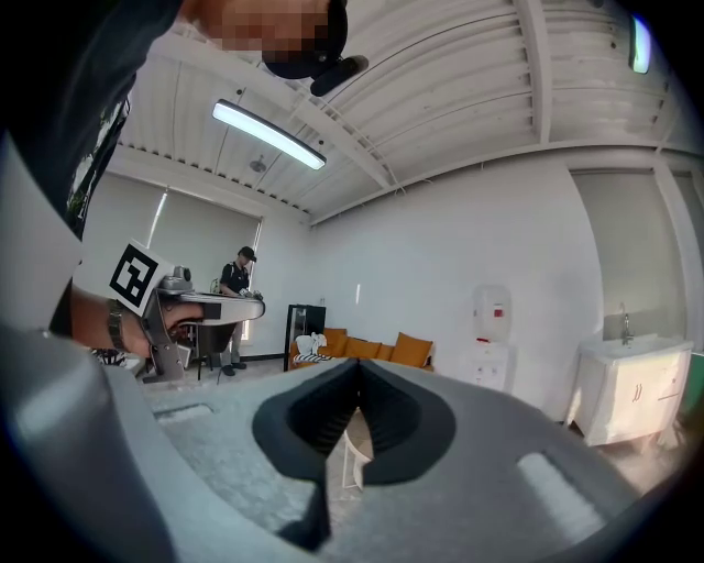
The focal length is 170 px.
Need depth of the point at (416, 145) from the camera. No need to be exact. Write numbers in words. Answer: Five feet.
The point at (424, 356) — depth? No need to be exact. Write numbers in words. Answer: Five feet.
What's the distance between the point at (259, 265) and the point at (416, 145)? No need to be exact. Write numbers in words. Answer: Ten feet.
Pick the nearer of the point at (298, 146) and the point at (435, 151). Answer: The point at (298, 146).
